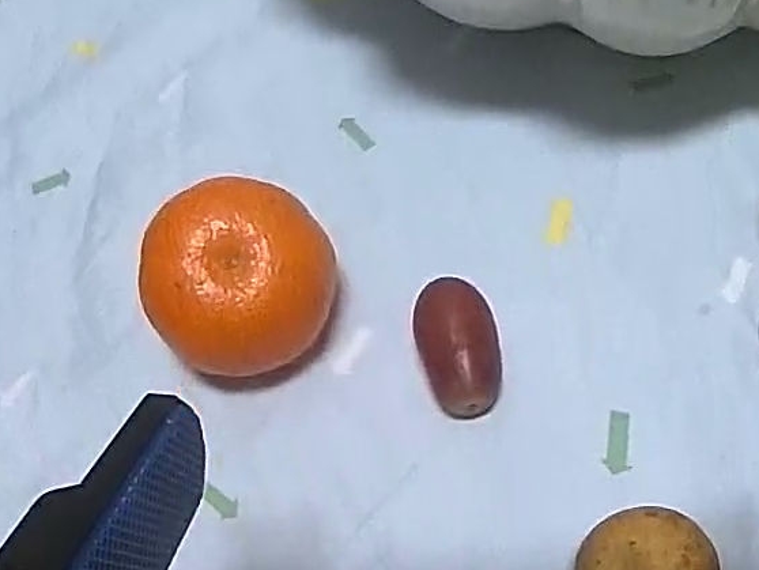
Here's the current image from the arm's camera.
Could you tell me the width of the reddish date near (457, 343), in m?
0.018 m

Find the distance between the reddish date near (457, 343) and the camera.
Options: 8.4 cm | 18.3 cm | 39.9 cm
18.3 cm

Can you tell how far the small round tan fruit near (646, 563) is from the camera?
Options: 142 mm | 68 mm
142 mm

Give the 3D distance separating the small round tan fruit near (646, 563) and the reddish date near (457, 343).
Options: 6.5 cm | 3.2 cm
6.5 cm

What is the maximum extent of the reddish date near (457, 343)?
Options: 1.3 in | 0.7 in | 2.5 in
1.3 in

